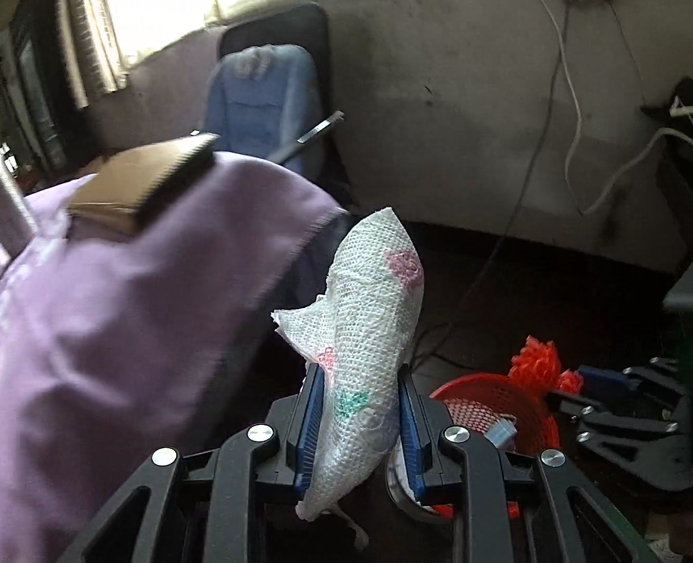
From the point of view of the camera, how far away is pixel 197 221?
0.535 ft

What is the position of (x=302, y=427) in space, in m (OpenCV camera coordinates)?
(-0.013, 0.040, 0.082)

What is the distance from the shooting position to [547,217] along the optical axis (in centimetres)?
86.2

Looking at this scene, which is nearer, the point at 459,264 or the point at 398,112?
the point at 398,112

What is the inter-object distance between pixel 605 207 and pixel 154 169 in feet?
3.567

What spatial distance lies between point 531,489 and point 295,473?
5.9 cm

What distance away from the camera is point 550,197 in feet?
2.650

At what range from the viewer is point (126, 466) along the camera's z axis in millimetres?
108

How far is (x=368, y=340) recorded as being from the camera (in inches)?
4.49

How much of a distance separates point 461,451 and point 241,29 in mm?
978

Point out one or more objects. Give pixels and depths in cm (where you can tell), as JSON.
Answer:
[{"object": "bin", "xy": [494, 397], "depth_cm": 41.8}, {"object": "crumpled paper towel", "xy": [369, 334], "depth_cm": 11.5}, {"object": "bench", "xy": [72, 334]}]

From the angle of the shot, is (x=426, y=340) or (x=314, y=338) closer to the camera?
(x=314, y=338)

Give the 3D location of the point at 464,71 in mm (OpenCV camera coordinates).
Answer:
(296, -544, 653)

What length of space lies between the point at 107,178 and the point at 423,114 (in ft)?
2.724

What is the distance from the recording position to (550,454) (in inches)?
2.35

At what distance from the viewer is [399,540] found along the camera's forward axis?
572 mm

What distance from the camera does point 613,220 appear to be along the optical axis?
74.1 cm

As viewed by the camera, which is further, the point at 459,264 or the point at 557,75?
the point at 459,264
